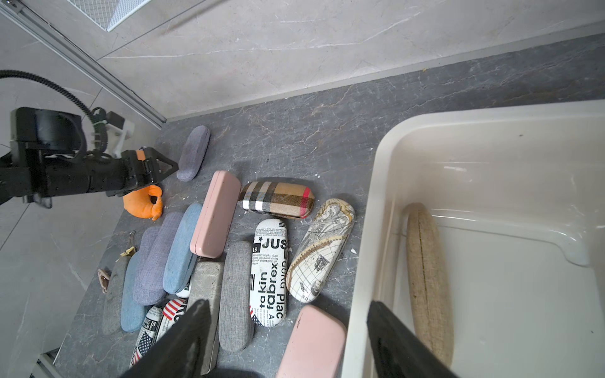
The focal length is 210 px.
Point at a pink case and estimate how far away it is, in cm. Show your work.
Pixel: (211, 232)
Endpoints: (201, 209), (231, 219)
Apparent size = √((231 - 201)² + (219 - 209)²) = 32 px
Actual size ≈ 6.6 cm
Distance from the camera = focal length × actual size / apparent size = 210 × 6.6 / 32 = 43.3 cm
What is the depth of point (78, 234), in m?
0.625
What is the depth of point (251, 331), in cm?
33.3
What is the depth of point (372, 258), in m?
0.158
